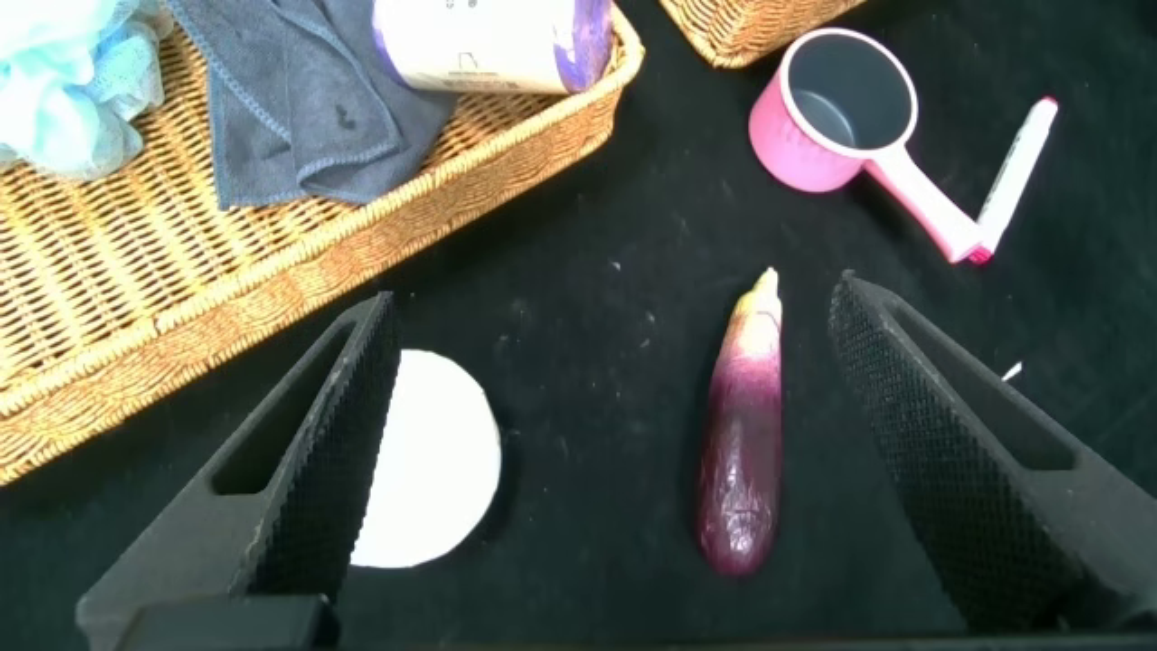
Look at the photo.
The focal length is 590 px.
Q1. Suppose a toss meant for the white round lid hit the purple eggplant instead. Did it go wide to the left or right of the target, as seen by the camera?
A1. right

Q2. Numbering the items starting from the image's left edge, which gets number 1, the purple eggplant or the white round lid?
A2. the white round lid

